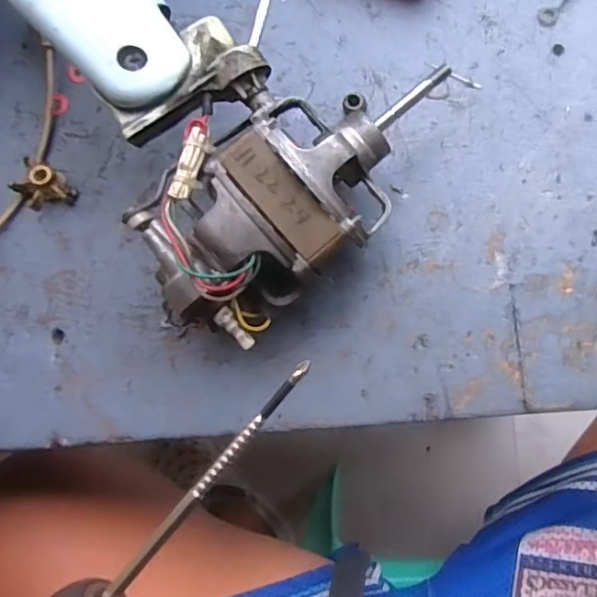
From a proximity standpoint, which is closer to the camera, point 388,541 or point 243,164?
point 243,164

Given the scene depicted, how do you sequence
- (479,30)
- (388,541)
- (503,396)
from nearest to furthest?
(503,396)
(479,30)
(388,541)

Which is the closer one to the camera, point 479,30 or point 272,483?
point 479,30

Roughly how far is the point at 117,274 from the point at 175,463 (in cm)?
65.1

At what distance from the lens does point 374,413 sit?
0.34 meters

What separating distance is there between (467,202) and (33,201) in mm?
271

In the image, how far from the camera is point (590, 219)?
326 millimetres

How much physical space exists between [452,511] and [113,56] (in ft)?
2.84

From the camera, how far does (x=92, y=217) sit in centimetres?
39.8

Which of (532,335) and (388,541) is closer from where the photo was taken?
(532,335)

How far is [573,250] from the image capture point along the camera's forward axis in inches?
12.83

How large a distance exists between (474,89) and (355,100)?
0.258ft

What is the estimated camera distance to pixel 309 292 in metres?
0.36

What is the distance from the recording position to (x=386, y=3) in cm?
37.4

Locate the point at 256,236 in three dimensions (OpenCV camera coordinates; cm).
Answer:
(-1.7, -3.1, 28.1)

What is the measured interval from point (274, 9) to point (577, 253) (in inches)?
10.40

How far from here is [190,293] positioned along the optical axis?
299 millimetres

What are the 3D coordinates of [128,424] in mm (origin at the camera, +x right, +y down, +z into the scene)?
(-94, 70, 375)

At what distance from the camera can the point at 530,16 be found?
35.0 cm

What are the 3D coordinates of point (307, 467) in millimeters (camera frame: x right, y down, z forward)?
(24, 257, 948)

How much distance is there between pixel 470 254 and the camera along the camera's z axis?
1.115 feet

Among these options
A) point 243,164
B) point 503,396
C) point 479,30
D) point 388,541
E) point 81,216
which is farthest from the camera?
point 388,541

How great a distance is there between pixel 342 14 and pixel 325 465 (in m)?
0.73
